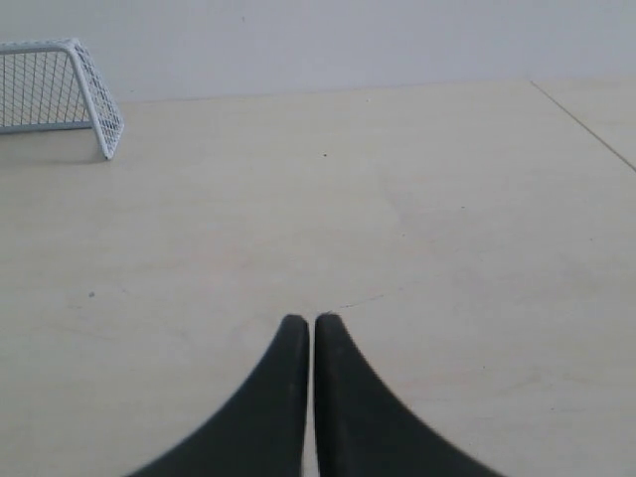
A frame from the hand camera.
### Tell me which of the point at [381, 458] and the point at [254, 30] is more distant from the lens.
Between the point at [381, 458] and the point at [254, 30], the object deeper in the scene is the point at [254, 30].

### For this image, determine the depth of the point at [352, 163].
In camera coordinates, the point at [352, 163] has a depth of 51.9cm.

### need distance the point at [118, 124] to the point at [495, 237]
The point at [118, 124] and the point at [495, 237] are 43.8cm apart.

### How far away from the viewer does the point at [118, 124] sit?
Along the camera's viewing axis, the point at [118, 124] is 58.3cm out.

